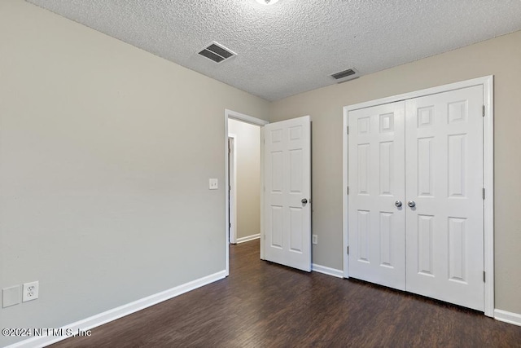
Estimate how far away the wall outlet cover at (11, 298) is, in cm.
164.4
